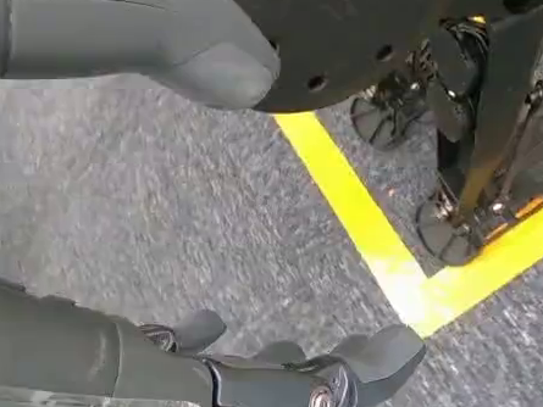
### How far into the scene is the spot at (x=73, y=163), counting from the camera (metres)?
1.27

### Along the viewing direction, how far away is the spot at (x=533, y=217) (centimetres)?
62

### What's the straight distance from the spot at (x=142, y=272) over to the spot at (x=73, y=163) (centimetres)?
40

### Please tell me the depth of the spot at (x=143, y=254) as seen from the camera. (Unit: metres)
1.05

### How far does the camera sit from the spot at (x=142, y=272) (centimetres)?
103

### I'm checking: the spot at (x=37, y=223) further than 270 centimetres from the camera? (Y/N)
N

